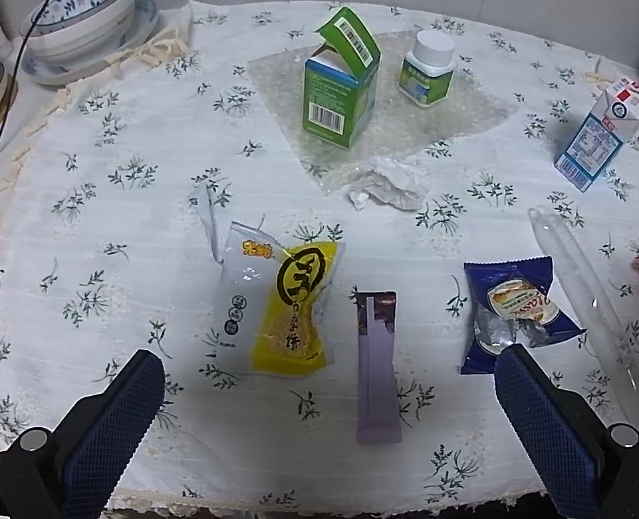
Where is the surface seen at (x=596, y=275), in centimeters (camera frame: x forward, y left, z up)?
(29.5, -23.9, -1.6)

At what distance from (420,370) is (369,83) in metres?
0.219

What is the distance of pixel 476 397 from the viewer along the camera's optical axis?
0.248m

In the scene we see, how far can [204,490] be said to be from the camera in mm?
217

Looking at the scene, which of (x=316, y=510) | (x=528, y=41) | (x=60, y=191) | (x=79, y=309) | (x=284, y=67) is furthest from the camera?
(x=528, y=41)

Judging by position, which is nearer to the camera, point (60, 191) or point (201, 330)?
point (201, 330)

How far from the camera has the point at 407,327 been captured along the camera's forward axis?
0.273 meters

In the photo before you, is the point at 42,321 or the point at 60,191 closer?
the point at 42,321

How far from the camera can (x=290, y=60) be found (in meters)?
0.397

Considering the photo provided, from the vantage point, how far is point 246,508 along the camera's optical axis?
0.215 m

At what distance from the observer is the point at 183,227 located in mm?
304

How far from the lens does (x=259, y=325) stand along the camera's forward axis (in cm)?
26.8

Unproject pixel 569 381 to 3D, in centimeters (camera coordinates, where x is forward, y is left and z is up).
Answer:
(25.2, -18.4, -9.2)

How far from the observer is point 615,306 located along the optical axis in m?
0.282

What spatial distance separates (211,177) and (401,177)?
15.5 cm

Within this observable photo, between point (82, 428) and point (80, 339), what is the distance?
0.738ft

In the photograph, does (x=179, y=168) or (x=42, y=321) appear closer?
(x=42, y=321)

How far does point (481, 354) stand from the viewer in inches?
9.61

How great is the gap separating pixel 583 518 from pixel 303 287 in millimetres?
225

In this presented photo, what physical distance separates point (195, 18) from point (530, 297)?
0.508m

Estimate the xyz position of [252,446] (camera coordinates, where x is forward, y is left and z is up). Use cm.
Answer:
(23.2, 4.2, -11.5)

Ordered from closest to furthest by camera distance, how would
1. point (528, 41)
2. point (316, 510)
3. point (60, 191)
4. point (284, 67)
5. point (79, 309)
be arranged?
point (316, 510) → point (79, 309) → point (60, 191) → point (284, 67) → point (528, 41)

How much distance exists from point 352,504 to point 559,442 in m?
0.186
